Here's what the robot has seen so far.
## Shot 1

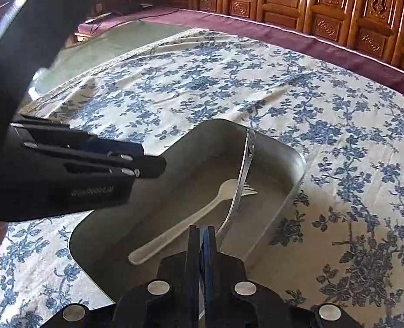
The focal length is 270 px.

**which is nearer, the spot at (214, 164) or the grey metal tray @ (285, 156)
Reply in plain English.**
In the comparison between the spot at (214, 164) and the grey metal tray @ (285, 156), the closer to the camera is the grey metal tray @ (285, 156).

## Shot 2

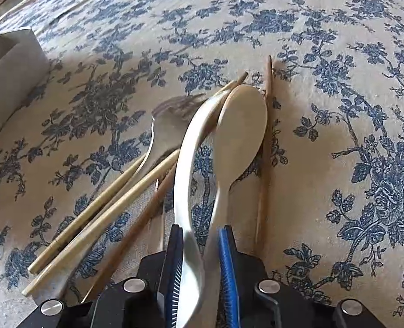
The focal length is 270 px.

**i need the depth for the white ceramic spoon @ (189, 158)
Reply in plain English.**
The distance between the lens and the white ceramic spoon @ (189, 158) is 5.2 inches.

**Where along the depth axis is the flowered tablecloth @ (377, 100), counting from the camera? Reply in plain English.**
The distance from the camera to the flowered tablecloth @ (377, 100) is 7.0 inches.

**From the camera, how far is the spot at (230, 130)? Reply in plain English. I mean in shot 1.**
The camera sees the spot at (230, 130) at a depth of 11.6 inches.

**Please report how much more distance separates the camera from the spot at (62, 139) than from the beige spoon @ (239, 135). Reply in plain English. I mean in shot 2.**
The depth of the spot at (62, 139) exceeds that of the beige spoon @ (239, 135) by 1.5 inches.

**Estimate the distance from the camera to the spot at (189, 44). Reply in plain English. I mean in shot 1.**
The spot at (189, 44) appears at a camera distance of 24.2 inches.

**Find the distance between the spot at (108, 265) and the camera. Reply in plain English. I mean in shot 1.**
The distance from the camera to the spot at (108, 265) comes out to 8.9 inches.

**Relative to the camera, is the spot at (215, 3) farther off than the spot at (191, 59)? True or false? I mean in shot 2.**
True.

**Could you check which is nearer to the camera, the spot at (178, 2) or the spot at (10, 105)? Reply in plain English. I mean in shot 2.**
Of the spot at (178, 2) and the spot at (10, 105), the one in front from the camera's view is the spot at (10, 105).

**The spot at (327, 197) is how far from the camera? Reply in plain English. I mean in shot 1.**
As far as I can tell, the spot at (327, 197) is 10.9 inches from the camera.

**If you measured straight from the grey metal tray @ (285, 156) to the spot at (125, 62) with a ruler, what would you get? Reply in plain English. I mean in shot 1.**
The distance from the grey metal tray @ (285, 156) to the spot at (125, 62) is 17.9 inches.

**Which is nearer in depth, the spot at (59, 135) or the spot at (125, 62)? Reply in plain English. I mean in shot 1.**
From the camera's viewpoint, the closer of the spot at (59, 135) and the spot at (125, 62) is the spot at (59, 135).

